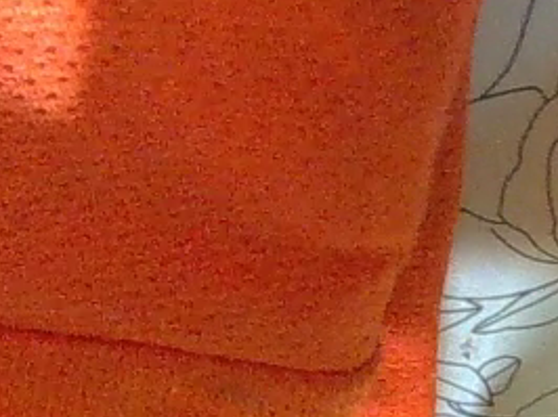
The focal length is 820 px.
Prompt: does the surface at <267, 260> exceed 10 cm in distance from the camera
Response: No.

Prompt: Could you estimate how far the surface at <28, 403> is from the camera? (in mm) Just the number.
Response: 73

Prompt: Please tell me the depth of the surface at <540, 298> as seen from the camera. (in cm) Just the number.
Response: 8.4

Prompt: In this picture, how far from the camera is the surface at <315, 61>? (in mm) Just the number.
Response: 60

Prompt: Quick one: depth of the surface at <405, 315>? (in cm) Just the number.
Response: 8.2

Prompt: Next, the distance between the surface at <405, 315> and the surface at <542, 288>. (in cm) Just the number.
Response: 1.4

